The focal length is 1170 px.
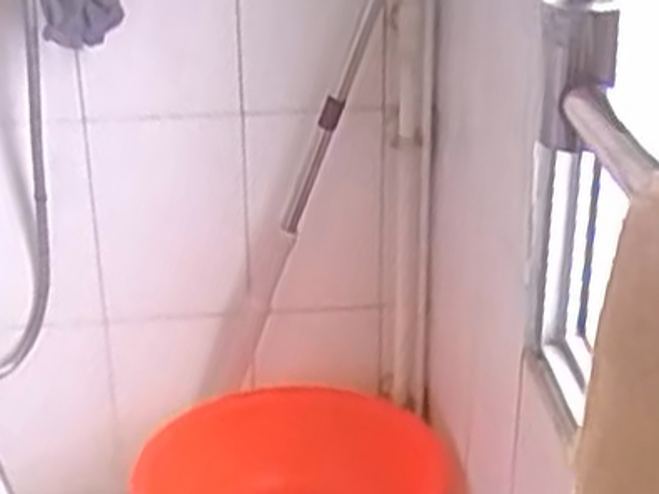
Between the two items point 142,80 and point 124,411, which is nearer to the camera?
point 142,80

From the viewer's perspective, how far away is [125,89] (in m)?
1.376

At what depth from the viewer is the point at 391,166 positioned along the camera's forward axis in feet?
4.546

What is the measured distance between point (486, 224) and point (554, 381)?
40.0 centimetres

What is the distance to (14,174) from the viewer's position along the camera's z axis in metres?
1.432

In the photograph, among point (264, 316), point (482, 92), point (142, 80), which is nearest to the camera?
point (482, 92)

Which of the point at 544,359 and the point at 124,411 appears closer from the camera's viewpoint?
the point at 544,359

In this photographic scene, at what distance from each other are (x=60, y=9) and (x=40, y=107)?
160 mm

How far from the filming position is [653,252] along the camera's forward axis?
258 millimetres

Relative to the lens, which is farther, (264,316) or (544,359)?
(264,316)

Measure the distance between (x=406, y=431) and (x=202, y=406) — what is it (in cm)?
26.8

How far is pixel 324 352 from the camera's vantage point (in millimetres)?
1602

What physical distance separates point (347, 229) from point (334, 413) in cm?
23.8

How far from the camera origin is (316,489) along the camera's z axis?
1.515 metres

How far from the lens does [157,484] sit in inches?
60.81

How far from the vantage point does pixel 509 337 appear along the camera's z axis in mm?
1540

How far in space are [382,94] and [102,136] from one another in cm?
34.4

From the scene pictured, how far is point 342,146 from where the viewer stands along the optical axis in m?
1.421

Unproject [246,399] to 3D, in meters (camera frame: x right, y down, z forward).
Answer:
(-0.109, 0.199, 1.540)

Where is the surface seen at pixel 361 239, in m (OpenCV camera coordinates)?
(0.040, -0.010, 1.484)

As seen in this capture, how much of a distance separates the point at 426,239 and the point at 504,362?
0.680 feet

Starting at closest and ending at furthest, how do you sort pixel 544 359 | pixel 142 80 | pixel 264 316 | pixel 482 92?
1. pixel 544 359
2. pixel 482 92
3. pixel 142 80
4. pixel 264 316

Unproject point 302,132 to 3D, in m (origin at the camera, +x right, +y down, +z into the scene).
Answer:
(-0.031, -0.134, 1.365)
